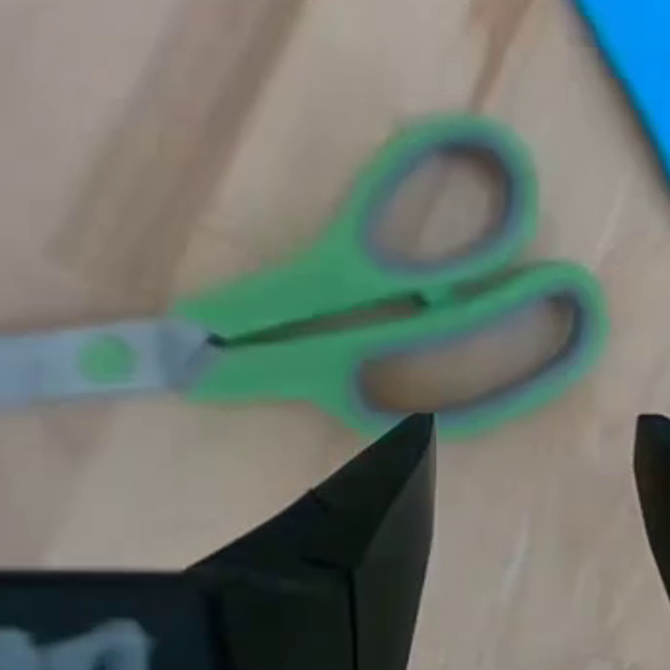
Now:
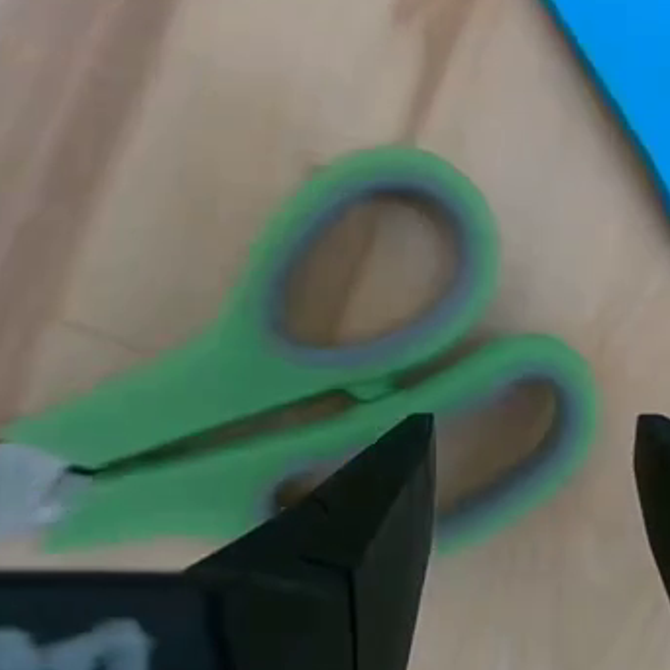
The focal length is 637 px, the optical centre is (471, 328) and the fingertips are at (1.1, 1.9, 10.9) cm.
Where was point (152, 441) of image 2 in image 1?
[270, 321]
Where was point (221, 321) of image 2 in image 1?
[324, 237]
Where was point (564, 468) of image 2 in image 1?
[574, 374]
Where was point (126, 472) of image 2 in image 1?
[248, 347]
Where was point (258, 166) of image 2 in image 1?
[359, 125]
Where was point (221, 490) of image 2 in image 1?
[314, 367]
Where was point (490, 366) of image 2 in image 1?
[526, 286]
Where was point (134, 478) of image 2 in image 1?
[253, 353]
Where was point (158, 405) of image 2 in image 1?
[276, 296]
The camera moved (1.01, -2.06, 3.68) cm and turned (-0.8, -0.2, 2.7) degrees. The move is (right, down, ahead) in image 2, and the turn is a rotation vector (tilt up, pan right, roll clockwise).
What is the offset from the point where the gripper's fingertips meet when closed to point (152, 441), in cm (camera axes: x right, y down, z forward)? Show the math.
Same point in image 1: (270, 321)
Lens distortion: small
Corrected for the turn = (270, 321) rotated by (0.8, 0.2, -2.7) degrees = (272, 322)
Disparity in x = 272 - 152 = 120 px
Pixels from centre = 272 - 471 = -199 px
Depth = (focal length * move right - pixels from centre * move ahead) / disparity = (637 * 1.01 - (-199) * 3.68) / 120 = (643.37 - (-732.32)) / 120 = 1375.69 / 120 = 11.5 cm
Right of the camera = (x - centre x) * depth / focal length = (152 - 471) * 11.5 / 637 = -5.8 cm
Down from the camera = (y - centre y) * depth / focal length = (441 - 328) * 11.5 / 637 = 2.0 cm
Offset = (right, down, depth) - fingertips = (-5.8, 2.0, 11.5) - (1.1, 1.9, 10.9) = (-6.9, 0.1, 0.6) cm
Between the fingers? no
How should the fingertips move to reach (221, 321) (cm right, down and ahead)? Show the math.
Same point in image 1: (324, 237)
Lens distortion: small
Corrected for the turn = (324, 237) rotated by (0.8, 0.2, -2.7) degrees = (322, 235)
Disparity in x = 322 - 221 = 101 px
Pixels from centre = 322 - 471 = -149 px
Depth = (focal length * move right - pixels from centre * move ahead) / disparity = (637 * 1.01 - (-149) * 3.68) / 101 = (643.37 - (-548.32)) / 101 = 1191.69 / 101 = 11.8 cm
Right of the camera = (x - centre x) * depth / focal length = (221 - 471) * 11.8 / 637 = -4.6 cm
Down from the camera = (y - centre y) * depth / focal length = (321 - 328) * 11.8 / 637 = -0.1 cm
Offset = (right, down, depth) - fingertips = (-4.6, -0.1, 11.8) - (1.1, 1.9, 10.9) = (-5.7, -2.0, 0.9) cm
Between the fingers? no
